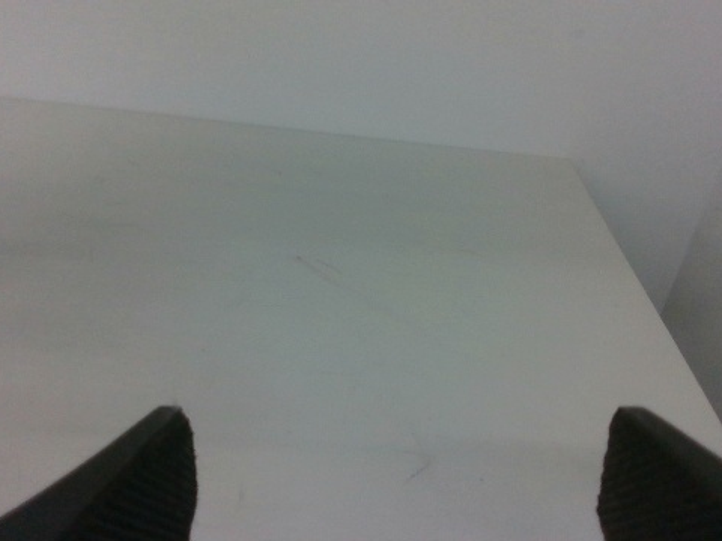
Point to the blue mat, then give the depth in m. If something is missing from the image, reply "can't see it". can't see it
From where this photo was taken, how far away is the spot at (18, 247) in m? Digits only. 0.433
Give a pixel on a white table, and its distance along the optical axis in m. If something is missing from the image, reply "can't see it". (339, 271), 0.450 meters
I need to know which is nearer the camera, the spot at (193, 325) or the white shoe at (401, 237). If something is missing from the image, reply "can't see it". can't see it
